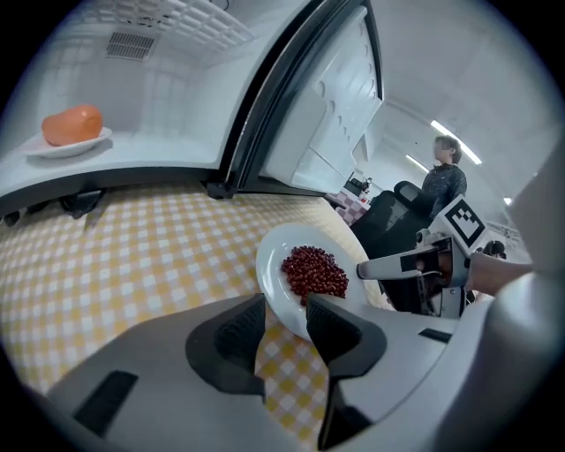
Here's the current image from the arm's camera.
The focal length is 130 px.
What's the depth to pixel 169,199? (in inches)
6.3 in
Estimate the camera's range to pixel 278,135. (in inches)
6.8 in
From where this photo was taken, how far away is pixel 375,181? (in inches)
179.7 in
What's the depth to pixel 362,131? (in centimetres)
35.6 cm
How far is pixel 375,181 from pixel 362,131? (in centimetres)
559.4 cm
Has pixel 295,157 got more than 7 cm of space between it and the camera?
yes
